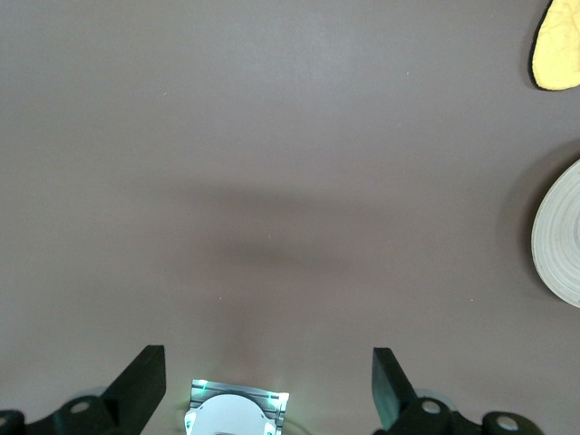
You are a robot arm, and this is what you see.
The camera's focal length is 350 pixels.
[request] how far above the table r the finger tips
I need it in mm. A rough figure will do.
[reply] 432 millimeters
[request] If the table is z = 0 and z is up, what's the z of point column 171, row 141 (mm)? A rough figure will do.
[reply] 0 millimeters
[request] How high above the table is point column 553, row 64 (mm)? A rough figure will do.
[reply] 18 millimeters
